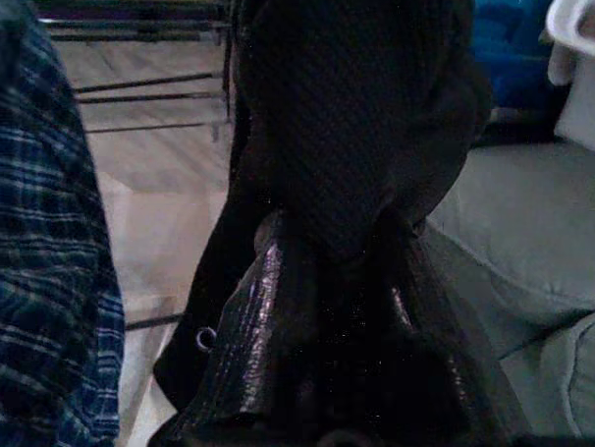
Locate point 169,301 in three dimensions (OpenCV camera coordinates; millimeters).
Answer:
(-290, 175, 908)

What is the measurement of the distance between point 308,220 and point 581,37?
473 mm

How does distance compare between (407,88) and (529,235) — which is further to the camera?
(529,235)

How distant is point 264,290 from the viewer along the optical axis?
2.43 inches

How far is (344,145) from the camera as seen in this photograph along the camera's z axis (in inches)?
2.62

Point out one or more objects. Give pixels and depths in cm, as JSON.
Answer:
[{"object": "black garment", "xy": [351, 131], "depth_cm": 6.6}]

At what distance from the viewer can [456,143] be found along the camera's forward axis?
0.099 meters

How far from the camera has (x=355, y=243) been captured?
2.81 inches

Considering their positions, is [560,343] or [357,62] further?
[560,343]

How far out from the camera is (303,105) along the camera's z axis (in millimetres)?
65

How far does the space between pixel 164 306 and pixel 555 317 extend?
76.6 cm

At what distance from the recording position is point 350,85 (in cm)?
6.4

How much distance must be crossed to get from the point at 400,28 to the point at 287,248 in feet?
0.134

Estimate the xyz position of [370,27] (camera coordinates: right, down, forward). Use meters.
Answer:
(0.012, -0.032, 0.064)

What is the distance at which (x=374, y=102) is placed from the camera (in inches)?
2.63

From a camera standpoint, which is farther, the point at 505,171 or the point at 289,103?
the point at 505,171

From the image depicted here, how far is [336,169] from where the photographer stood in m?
0.068
